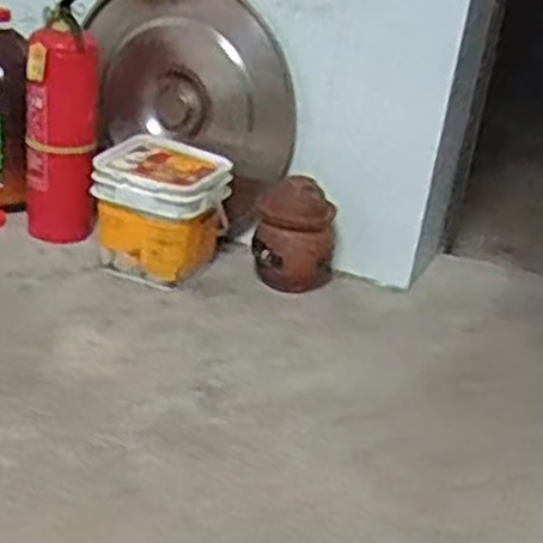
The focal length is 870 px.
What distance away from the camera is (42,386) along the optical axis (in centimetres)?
121.2

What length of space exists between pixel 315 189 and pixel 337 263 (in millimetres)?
205

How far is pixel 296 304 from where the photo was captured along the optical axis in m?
1.536

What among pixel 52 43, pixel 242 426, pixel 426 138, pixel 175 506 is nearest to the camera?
pixel 175 506

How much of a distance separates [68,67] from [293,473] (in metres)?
0.841

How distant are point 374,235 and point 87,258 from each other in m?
0.543

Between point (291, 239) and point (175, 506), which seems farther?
point (291, 239)

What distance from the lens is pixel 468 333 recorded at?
1538 mm

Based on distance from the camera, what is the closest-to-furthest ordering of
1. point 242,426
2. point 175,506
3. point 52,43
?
point 175,506 < point 242,426 < point 52,43

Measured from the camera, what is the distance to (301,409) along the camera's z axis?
1259 millimetres

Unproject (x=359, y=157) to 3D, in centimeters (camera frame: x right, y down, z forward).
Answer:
(16.4, -21.4, 164.9)

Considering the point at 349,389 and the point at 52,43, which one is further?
the point at 52,43

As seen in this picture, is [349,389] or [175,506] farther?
[349,389]

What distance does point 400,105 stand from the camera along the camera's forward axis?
1.641 meters

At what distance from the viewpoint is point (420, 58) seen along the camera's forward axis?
63.35 inches

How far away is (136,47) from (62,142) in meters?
0.226

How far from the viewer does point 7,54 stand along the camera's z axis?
5.364ft

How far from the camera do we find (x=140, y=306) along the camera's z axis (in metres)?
1.452

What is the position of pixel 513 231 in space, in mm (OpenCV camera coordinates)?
(568, -94, 2081)

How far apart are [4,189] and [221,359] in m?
0.701

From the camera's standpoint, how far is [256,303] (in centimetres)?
151.2

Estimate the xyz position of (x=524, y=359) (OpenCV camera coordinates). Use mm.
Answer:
(424, 148, 1481)

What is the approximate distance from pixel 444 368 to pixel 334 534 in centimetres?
46.0
